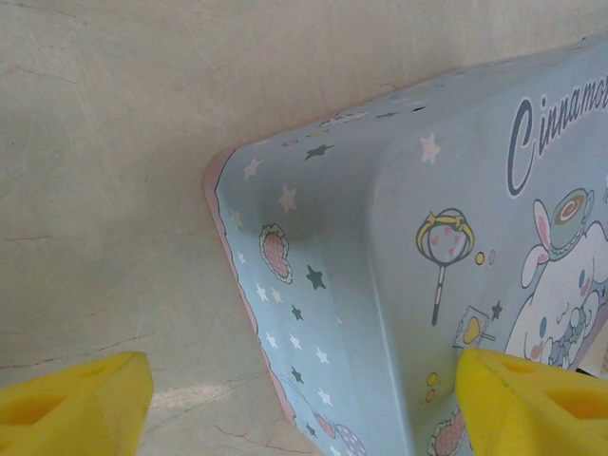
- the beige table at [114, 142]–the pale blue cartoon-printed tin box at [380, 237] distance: 3 inches
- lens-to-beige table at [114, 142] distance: 4 inches
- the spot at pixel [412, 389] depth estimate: 3 inches
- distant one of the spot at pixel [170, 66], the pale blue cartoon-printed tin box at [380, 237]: the spot at pixel [170, 66]
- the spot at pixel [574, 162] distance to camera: 5 inches
